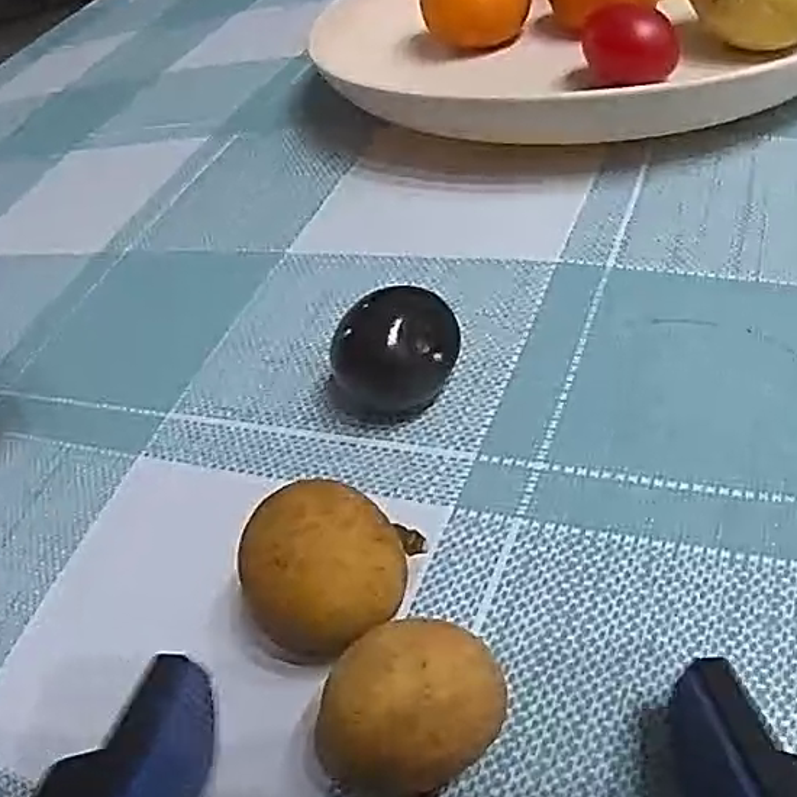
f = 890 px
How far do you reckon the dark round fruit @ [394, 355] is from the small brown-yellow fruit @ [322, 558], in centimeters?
5.8 cm
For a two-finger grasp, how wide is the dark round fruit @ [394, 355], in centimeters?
2.8 cm
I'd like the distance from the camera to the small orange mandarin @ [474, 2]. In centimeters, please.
30.9 cm
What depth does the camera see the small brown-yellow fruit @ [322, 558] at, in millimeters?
147 mm
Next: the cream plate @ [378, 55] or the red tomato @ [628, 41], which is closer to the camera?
The red tomato
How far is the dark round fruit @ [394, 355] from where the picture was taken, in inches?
7.5 in
